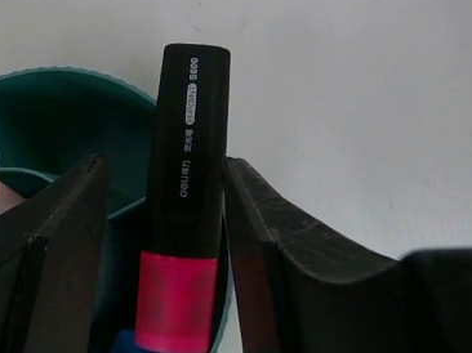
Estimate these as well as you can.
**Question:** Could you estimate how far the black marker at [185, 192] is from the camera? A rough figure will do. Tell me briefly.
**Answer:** The black marker at [185, 192] sits about 17 cm away.

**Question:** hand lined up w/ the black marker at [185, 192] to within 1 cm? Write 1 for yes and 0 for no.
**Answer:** 0

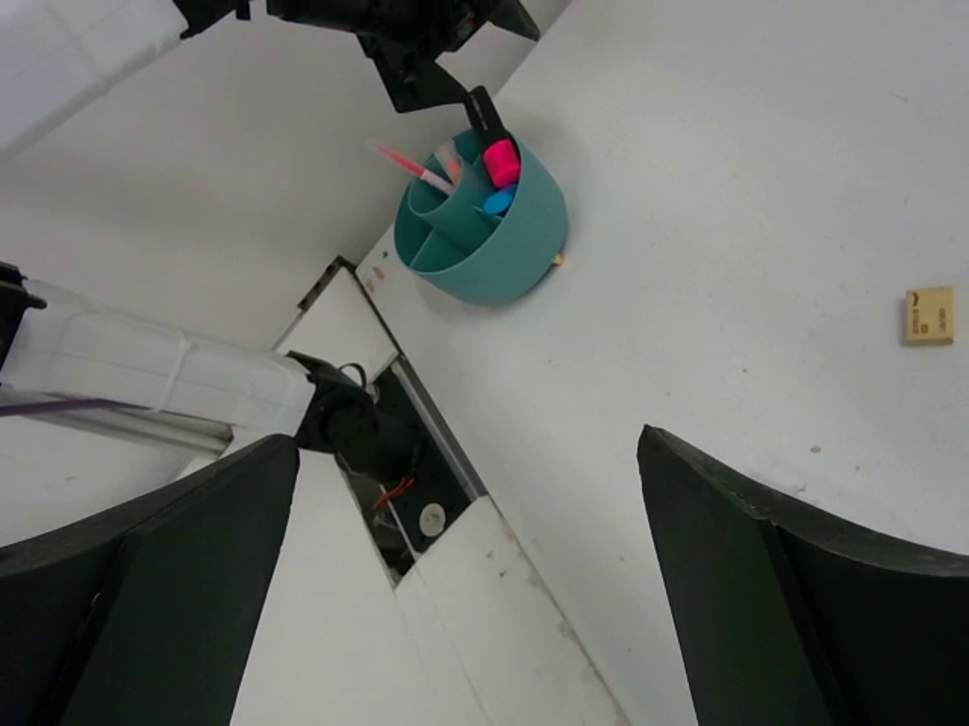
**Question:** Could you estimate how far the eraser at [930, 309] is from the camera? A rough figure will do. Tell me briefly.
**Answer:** The eraser at [930, 309] sits about 35 cm away.

